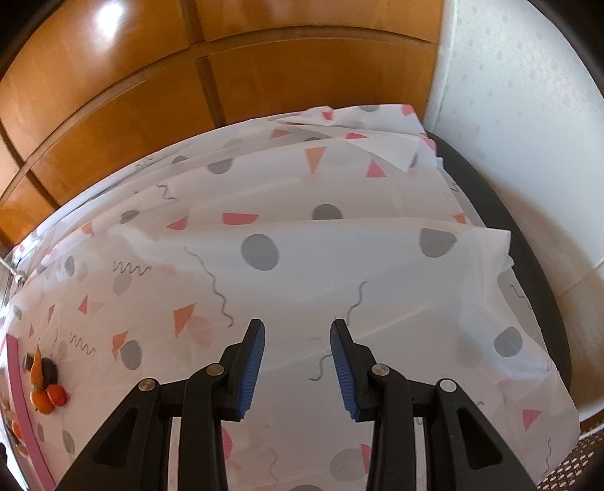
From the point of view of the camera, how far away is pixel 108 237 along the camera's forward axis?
22.5cm

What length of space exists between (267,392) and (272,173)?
0.210 m

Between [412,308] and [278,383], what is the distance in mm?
120

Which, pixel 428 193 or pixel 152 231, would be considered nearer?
pixel 152 231

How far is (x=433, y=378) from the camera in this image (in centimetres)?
14.3

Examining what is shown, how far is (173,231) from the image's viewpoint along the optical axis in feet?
0.684

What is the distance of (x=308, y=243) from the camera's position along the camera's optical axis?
0.169 metres

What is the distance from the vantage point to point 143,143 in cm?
26.7

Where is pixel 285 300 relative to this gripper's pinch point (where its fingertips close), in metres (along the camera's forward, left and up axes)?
(0.054, 0.010, 0.007)

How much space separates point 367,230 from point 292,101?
26.2 cm

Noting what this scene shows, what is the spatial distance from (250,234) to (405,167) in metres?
0.190

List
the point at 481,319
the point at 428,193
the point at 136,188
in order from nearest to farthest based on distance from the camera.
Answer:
the point at 481,319
the point at 428,193
the point at 136,188

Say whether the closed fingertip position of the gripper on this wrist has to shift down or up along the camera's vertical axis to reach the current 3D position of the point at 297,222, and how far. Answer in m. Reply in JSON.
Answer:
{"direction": "up", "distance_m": 0.068}

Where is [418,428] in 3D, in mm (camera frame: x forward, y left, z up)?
(123, -91, -123)

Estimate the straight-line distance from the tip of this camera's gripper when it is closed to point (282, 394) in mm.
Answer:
64

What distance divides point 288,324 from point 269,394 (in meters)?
0.057

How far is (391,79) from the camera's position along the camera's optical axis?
27.1 cm

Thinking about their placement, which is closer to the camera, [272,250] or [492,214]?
[272,250]

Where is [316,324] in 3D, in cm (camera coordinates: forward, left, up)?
(17.3, -1.5, -4.6)

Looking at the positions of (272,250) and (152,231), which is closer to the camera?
(272,250)

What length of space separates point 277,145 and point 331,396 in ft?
0.958

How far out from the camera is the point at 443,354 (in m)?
0.151

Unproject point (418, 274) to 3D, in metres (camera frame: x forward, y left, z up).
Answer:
(0.158, -0.091, -0.008)

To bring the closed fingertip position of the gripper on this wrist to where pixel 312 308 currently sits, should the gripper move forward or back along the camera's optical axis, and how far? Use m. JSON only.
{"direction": "forward", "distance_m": 0.049}

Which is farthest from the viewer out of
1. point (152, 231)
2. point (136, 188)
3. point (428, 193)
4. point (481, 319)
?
point (136, 188)

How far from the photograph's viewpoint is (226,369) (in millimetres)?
76

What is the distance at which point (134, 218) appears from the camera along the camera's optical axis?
226mm
